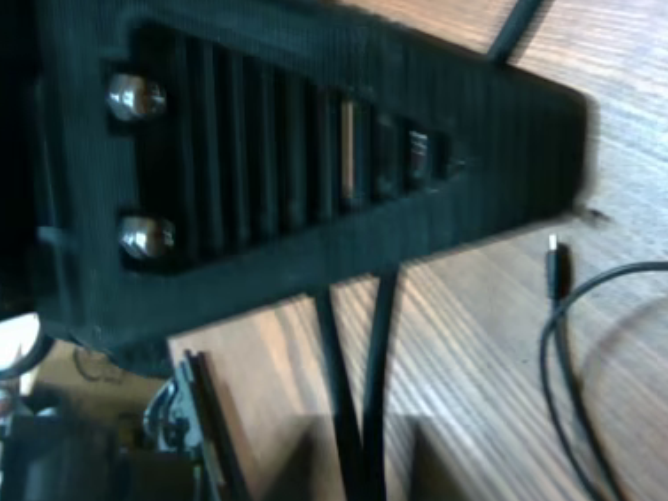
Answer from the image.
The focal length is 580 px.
Question: Tell me whether the spot at pixel (544, 192) is closer to the camera than the spot at pixel (128, 300). Yes or no?
Answer: yes

Question: Tell me how far into the scene the spot at pixel (576, 351) sits, measured from the camera. Use centimeters.
Answer: roughly 23.8 centimetres

Question: Compute the depth of the spot at pixel (318, 225) in camera coordinates. Use centimeters.
Answer: roughly 8.1 centimetres

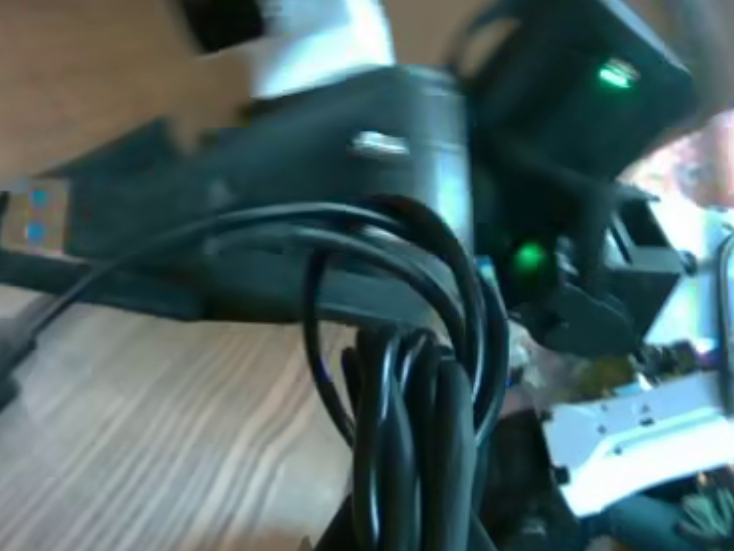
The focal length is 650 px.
Question: Tell me whether the spot at pixel (48, 223) is closer to the camera than the spot at pixel (681, 339). Yes or no?
Answer: yes

Question: Tell me how far into the scene the spot at pixel (627, 341) sits, measured from the camera. Use centimeters.
Answer: roughly 27.6 centimetres

Question: Compute the depth of the spot at pixel (575, 60) in camera coordinates. Use centimeters.
Answer: roughly 22.1 centimetres

